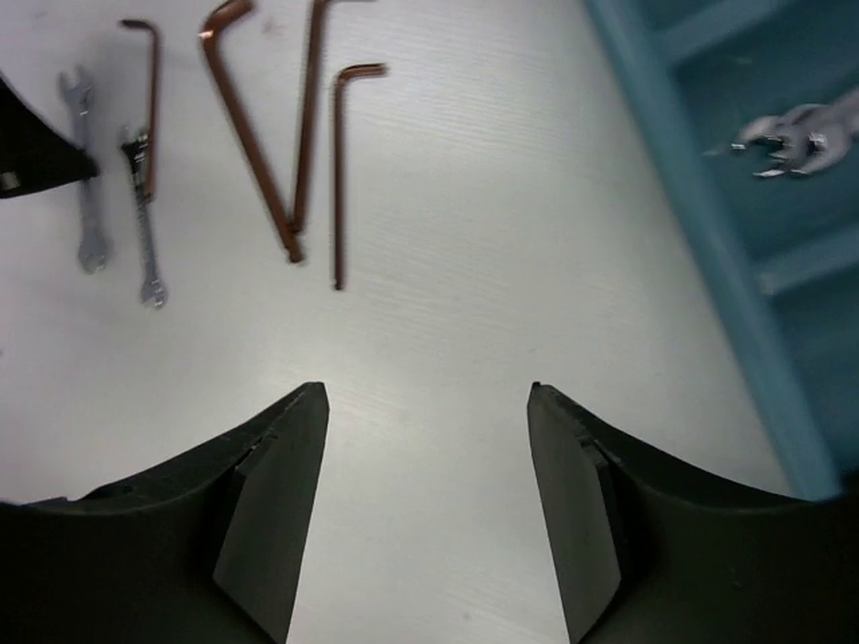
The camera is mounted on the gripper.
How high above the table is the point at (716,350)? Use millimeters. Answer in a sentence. Its height is 0mm.
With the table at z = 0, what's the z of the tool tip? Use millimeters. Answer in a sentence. The drop is 193mm.
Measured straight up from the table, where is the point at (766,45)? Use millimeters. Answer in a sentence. Its height is 26mm.
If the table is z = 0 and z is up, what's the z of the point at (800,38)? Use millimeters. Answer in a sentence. Its height is 21mm.
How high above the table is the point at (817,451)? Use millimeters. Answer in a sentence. Its height is 94mm.
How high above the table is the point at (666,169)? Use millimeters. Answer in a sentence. Its height is 89mm.
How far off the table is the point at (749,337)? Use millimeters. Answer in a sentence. Its height is 94mm.
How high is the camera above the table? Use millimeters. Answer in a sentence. The camera is at 334mm.
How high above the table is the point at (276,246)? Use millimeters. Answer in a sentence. It's 0mm up.
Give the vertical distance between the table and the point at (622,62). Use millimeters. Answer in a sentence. Its height is 90mm.
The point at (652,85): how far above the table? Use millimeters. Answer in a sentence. It's 92mm up.
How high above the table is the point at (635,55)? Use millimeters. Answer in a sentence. Its height is 92mm.
